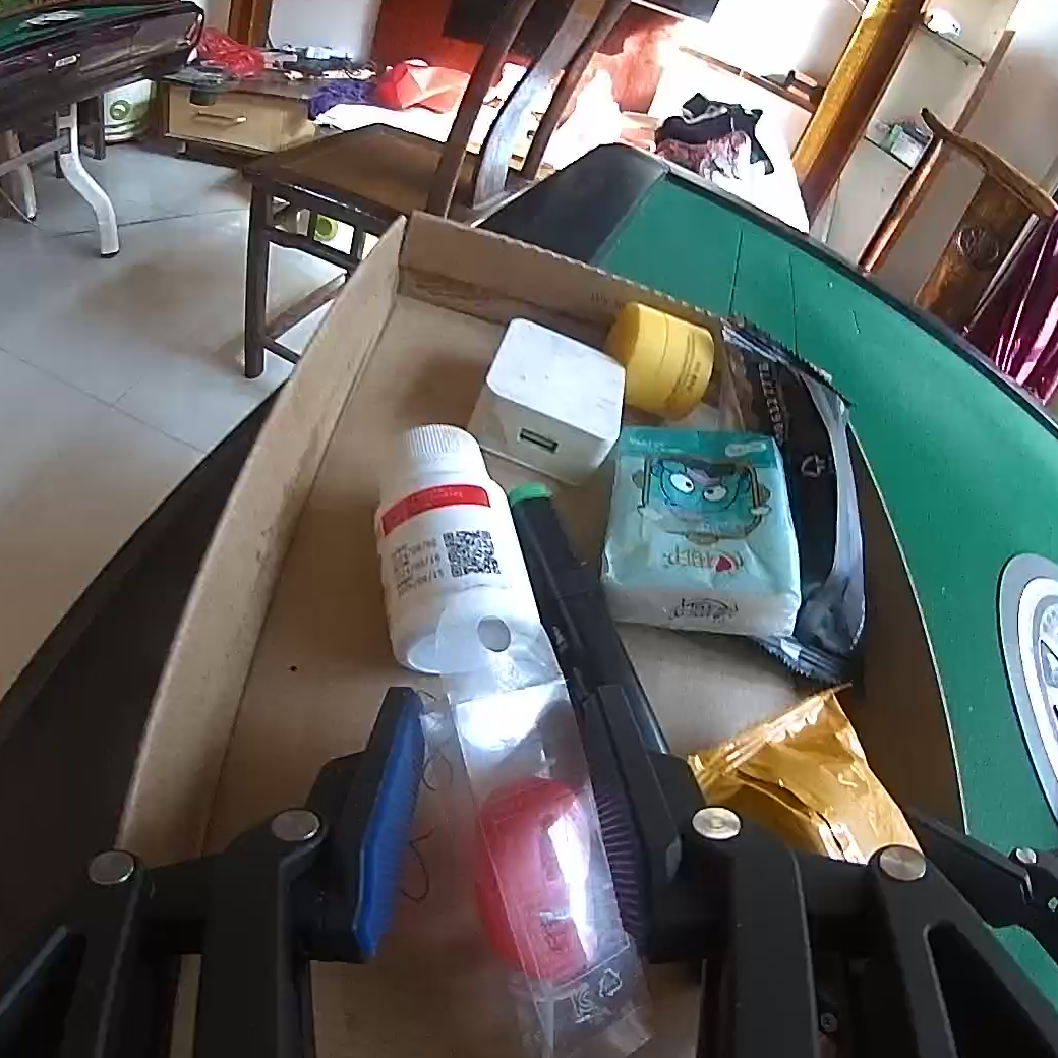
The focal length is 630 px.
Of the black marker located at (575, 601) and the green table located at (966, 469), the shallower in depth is the black marker.
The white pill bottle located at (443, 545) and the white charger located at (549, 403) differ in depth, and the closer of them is the white pill bottle.
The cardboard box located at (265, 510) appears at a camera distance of 142 millimeters.
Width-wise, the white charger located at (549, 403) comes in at 44 millimeters.
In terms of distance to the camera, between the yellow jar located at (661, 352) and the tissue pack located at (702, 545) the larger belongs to the yellow jar.
